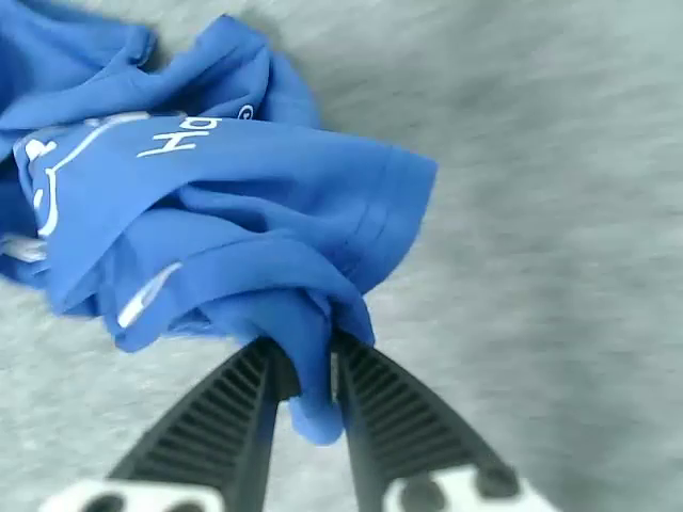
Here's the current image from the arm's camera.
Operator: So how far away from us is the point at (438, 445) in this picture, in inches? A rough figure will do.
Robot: 3 in.
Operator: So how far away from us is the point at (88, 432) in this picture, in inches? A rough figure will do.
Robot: 11 in.
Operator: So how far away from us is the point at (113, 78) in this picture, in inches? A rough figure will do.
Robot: 9 in.
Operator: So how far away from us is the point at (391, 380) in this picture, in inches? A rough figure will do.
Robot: 4 in.
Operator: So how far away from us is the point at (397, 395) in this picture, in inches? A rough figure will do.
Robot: 4 in.
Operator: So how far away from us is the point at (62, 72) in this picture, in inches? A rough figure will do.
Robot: 10 in.
